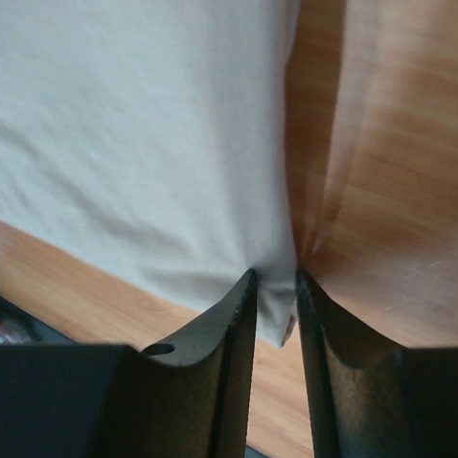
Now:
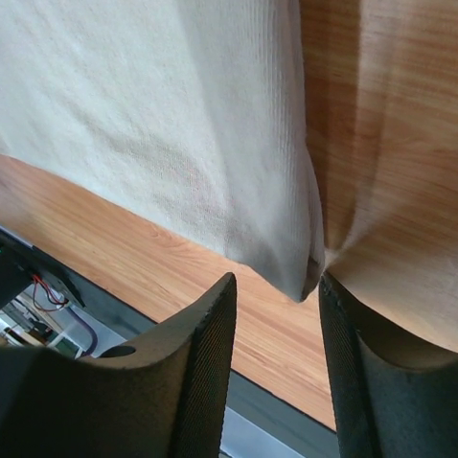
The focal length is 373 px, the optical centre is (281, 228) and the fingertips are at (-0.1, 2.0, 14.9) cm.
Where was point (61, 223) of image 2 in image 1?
[36, 278]
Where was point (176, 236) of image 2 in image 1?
[161, 301]
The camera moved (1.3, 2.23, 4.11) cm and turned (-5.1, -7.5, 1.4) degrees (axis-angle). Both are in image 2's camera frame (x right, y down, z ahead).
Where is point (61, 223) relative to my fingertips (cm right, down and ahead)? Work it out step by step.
In image 1: (36, 278)
Lens distortion: small
With the camera's turn undone = (36, 278) rotated by (5.1, 7.5, -1.4) degrees = (103, 247)
Parallax in x = 103 - 61 = 42 px
Pixels from centre = 103 - 281 = -178 px
Depth = (focal length * move right - pixels from centre * move ahead) / parallax = (373 * 1.3 - (-178) * 4.11) / 42 = (484.9 - (-731.58)) / 42 = 1216.48 / 42 = 29.0 cm
Right of the camera ≈ -17.3 cm
Down from the camera ≈ -0.4 cm
Offset = (right, down, depth) - fingertips = (-17.3, -0.4, 29.0) - (-0.1, 2.0, 14.9) = (-17.2, -2.4, 14.1) cm
Between the fingers? no
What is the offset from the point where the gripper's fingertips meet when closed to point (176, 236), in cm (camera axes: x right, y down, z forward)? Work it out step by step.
In image 1: (161, 301)
Lens distortion: small
With the camera's turn undone = (161, 301) rotated by (5.1, 7.5, -1.4) degrees = (216, 267)
Parallax in x = 216 - 176 = 40 px
Pixels from centre = 216 - 281 = -65 px
Depth = (focal length * move right - pixels from centre * move ahead) / parallax = (373 * 1.3 - (-65) * 4.11) / 40 = (484.9 - (-267.15)) / 40 = 752.05 / 40 = 18.8 cm
Right of the camera = (x - centre x) * depth / focal length = (176 - 281) * 18.8 / 373 = -5.3 cm
Down from the camera = (y - centre y) * depth / focal length = (236 - 228) * 18.8 / 373 = 0.4 cm
Offset = (right, down, depth) - fingertips = (-5.3, 0.4, 18.8) - (-0.1, 2.0, 14.9) = (-5.2, -1.6, 3.9) cm
Between the fingers? no
